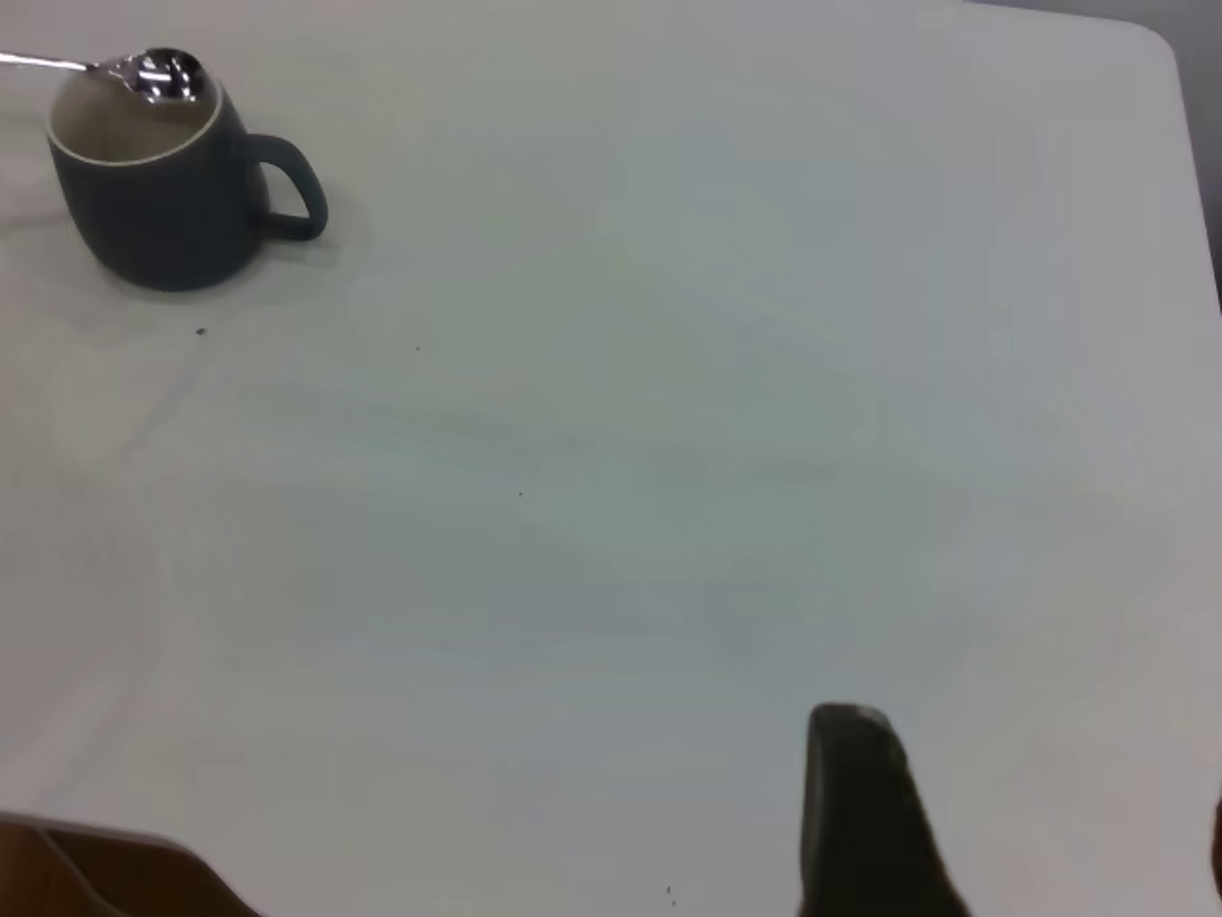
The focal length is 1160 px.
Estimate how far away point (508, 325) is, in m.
0.585
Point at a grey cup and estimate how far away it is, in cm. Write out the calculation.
Location: (161, 193)
Opposite edges: (72, 213), (247, 134)
Span in the image = sqrt((247 - 72)^2 + (213 - 134)^2) = 192 px
Actual span: about 9.0 cm
Distance = focal length * actual span / span in the image = 1160 * 9.0 / 192 = 54.4 cm
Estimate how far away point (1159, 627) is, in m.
0.502
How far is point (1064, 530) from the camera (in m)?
0.527
